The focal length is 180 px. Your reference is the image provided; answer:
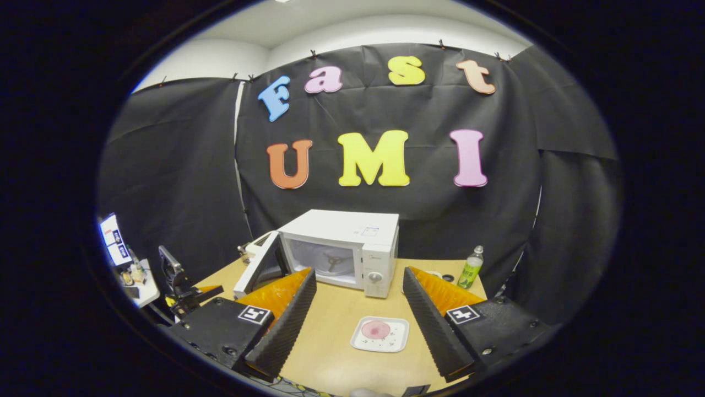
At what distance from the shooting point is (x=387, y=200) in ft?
2.85

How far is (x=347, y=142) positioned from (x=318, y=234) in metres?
0.55

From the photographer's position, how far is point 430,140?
73.4cm

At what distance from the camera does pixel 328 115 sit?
2.768ft

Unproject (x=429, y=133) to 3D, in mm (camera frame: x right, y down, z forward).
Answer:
(360, -375, 726)

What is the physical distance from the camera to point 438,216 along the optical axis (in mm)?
794

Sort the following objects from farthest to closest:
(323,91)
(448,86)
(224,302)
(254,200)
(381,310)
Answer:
(254,200) → (323,91) → (448,86) → (381,310) → (224,302)

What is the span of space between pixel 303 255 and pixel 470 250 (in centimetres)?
85.2

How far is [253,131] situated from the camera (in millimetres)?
1009

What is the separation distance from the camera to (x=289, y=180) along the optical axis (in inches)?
40.03

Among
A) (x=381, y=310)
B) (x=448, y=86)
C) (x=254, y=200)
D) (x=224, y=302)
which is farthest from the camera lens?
(x=254, y=200)

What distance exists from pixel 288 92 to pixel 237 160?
69.7cm

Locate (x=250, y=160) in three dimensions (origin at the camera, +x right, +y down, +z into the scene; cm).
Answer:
(-74.6, -34.9, 107.4)

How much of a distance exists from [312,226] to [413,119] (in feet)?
2.38

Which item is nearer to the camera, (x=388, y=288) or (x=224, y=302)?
(x=224, y=302)

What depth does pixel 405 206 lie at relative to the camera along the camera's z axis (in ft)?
2.77

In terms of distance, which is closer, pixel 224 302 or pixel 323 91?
pixel 224 302

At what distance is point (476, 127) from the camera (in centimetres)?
61.8

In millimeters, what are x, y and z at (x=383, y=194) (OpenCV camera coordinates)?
(148, -46, 867)

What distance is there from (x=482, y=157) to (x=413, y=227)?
1.767 feet

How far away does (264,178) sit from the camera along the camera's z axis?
1.07 metres

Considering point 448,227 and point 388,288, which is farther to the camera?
point 448,227

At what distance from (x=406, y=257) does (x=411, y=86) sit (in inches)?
41.18
